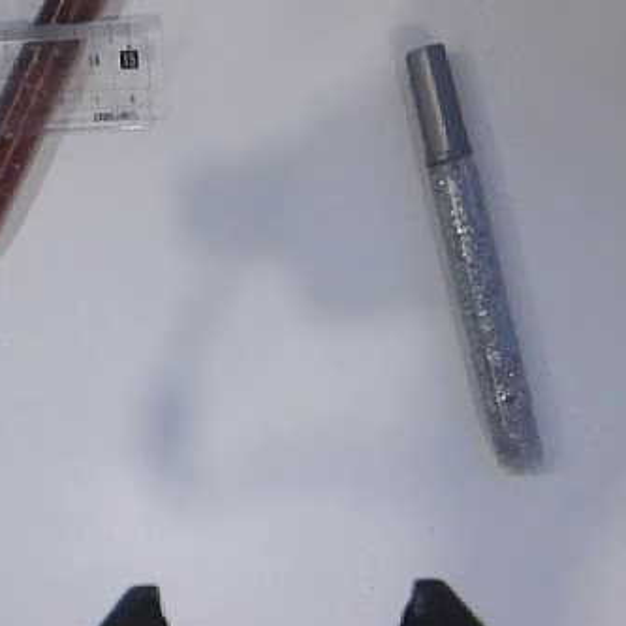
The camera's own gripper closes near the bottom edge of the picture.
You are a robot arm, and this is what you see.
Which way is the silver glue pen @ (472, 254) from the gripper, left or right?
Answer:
right
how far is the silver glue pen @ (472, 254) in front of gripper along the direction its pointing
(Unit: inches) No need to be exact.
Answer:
7 inches
